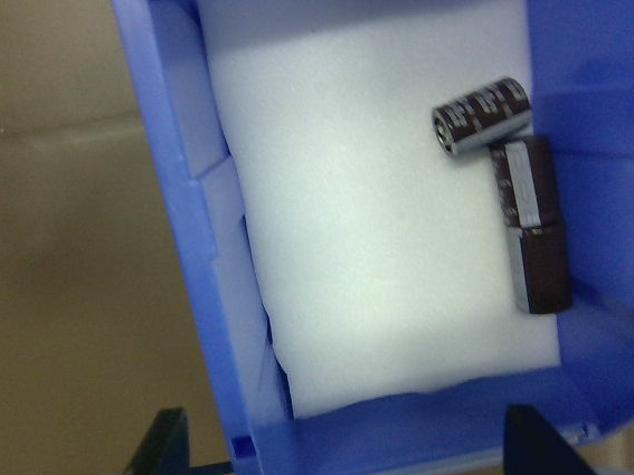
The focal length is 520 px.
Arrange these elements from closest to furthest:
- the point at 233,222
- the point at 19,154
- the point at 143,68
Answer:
the point at 143,68 → the point at 233,222 → the point at 19,154

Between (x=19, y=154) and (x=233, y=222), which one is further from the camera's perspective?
(x=19, y=154)

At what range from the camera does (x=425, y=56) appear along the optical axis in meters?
0.276

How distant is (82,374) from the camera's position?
0.337 metres

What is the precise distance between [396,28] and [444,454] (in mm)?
227

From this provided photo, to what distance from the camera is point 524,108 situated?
268 mm

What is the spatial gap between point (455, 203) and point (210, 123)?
0.143m

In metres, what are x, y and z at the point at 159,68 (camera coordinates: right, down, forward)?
(-0.054, -0.057, 0.174)

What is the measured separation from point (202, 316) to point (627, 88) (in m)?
0.200

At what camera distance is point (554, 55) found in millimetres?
261

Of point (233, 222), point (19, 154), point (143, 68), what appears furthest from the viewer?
point (19, 154)

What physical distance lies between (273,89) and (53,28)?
0.132m

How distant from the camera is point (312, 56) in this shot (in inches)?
10.75

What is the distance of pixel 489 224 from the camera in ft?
0.980

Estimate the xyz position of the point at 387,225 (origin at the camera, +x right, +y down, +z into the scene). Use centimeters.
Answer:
(4.0, -0.7, 29.6)

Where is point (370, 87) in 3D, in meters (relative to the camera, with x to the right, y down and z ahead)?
(0.029, -0.081, 0.278)

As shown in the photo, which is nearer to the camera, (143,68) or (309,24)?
(143,68)

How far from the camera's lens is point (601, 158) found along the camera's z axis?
244 millimetres

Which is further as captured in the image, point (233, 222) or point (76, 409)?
point (76, 409)

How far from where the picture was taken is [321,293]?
0.997ft

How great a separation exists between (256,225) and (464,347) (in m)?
0.146

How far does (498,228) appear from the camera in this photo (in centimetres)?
29.9

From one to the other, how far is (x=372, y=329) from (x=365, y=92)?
0.451 ft
